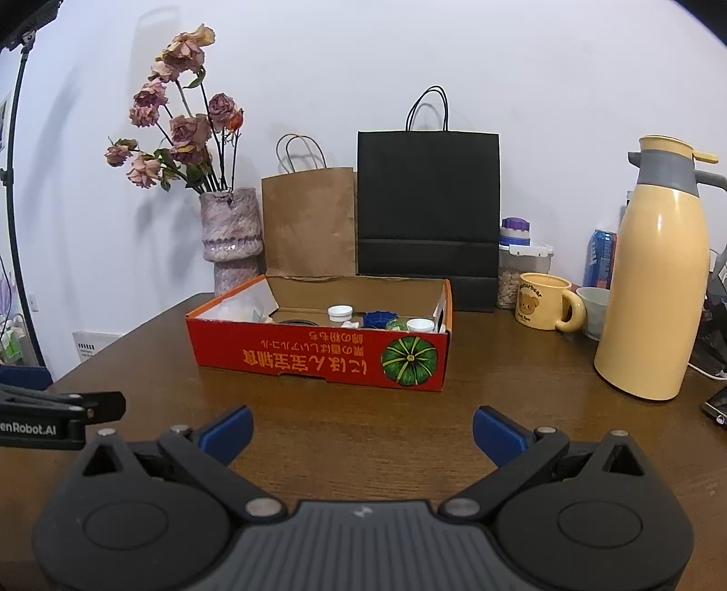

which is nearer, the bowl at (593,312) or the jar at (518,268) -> Should be the bowl.
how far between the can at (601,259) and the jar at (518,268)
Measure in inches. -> About 8.7 in, straight-line.
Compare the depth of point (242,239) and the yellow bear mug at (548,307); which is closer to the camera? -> Closer: the yellow bear mug at (548,307)
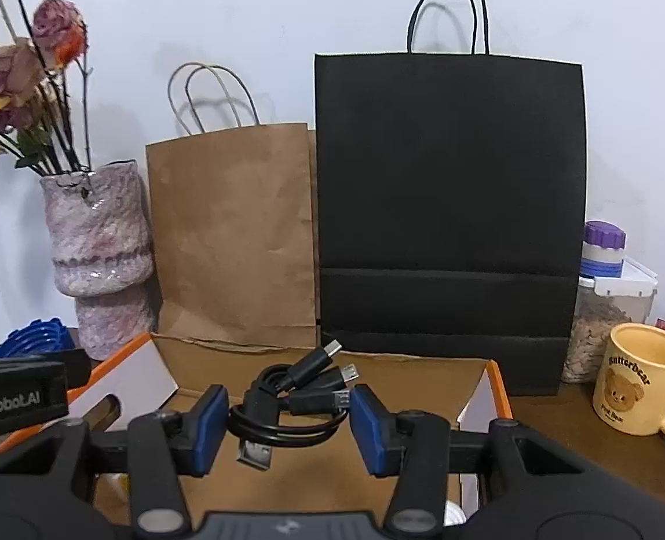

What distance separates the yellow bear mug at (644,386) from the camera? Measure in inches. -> It's about 11.8 in away.
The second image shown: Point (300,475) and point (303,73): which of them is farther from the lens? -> It's point (303,73).
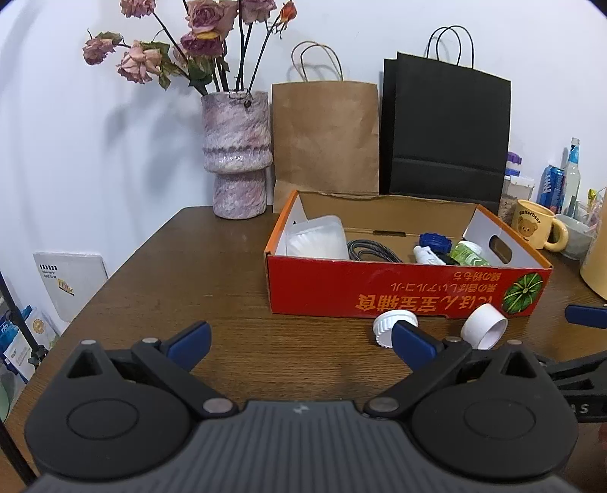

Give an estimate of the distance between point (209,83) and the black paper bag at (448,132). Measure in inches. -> It's about 17.8 in.
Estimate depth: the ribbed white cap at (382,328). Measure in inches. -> That's 9.1 in.
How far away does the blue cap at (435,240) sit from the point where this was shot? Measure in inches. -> Maybe 15.9 in.
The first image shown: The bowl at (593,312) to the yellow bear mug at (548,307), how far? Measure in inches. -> Roughly 3.1 in in a straight line.
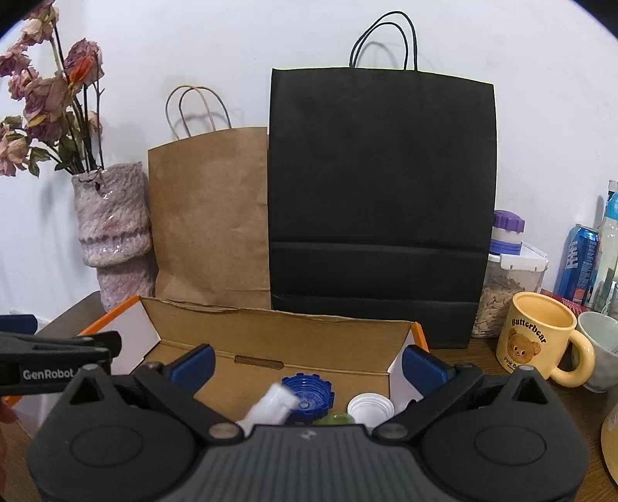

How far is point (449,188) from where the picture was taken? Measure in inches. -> I'd say 10.5 in.
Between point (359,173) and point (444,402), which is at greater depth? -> Looks like point (359,173).
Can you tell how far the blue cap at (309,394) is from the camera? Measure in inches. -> The camera is 9.4 in from the blue cap at (309,394).
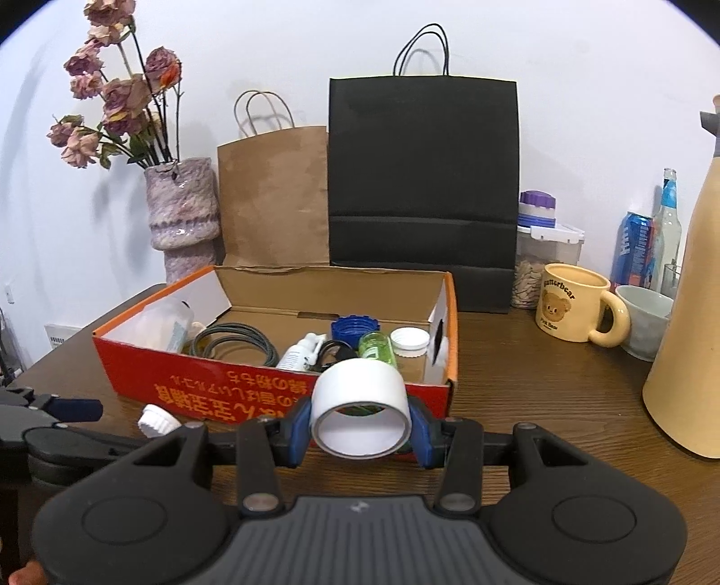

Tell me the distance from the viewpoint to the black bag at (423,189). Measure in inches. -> Maybe 15.7 in.
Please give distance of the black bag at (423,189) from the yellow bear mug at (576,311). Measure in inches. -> My estimate is 9.6 in.
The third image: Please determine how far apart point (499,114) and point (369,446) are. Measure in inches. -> About 23.4 in, straight-line.
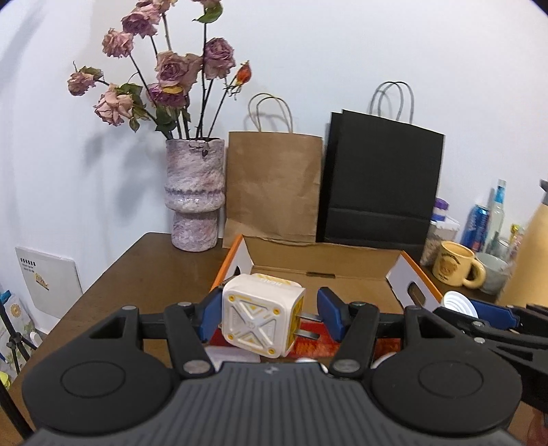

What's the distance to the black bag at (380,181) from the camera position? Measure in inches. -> It's about 19.1 in away.
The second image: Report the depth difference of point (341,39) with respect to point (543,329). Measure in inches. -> 2.3 in farther.
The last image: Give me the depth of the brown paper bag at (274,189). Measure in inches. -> Depth: 21.1 in.
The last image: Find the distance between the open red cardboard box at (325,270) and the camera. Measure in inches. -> I'd estimate 19.4 in.
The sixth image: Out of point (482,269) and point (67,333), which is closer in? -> The nearer one is point (67,333).
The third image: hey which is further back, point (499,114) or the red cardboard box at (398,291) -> Point (499,114).
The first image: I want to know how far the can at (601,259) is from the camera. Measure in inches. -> The camera is 22.6 in from the can at (601,259).
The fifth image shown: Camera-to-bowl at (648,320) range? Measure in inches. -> It's 10.9 in away.
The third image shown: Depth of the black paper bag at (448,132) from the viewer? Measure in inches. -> Roughly 17.0 in from the viewpoint.
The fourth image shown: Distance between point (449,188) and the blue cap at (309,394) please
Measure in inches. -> roughly 9.7 in
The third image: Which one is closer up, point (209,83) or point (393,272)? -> The nearer one is point (393,272).
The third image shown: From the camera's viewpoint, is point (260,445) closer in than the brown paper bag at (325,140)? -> yes
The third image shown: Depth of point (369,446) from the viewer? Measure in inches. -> 1.8 in from the camera.
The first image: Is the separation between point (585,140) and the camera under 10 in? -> no
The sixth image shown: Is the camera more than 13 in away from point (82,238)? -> yes
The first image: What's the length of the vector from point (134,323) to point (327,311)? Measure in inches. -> I get 29.0 in.
